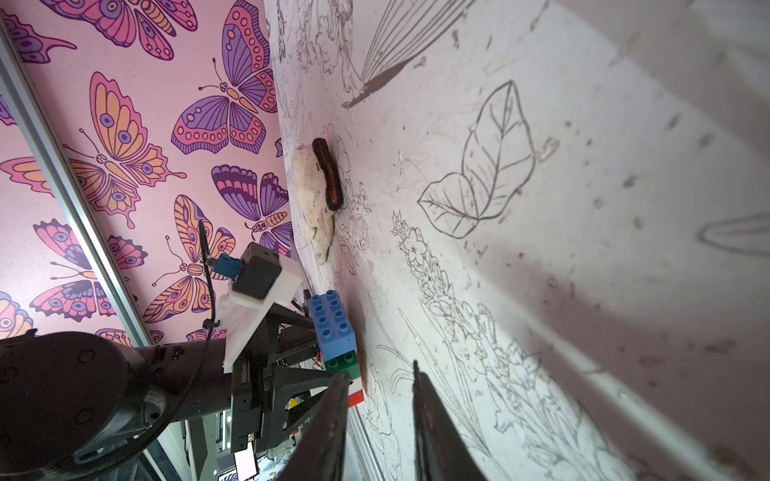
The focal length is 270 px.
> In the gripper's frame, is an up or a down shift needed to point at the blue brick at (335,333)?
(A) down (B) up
A
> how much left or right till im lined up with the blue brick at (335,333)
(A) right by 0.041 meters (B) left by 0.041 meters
B
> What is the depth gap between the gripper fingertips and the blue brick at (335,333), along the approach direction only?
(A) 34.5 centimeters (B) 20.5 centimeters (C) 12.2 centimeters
C
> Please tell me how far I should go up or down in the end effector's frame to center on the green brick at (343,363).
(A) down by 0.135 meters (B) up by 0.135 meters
A
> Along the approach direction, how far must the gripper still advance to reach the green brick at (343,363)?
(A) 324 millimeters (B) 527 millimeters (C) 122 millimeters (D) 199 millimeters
C
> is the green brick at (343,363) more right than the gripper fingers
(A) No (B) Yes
A
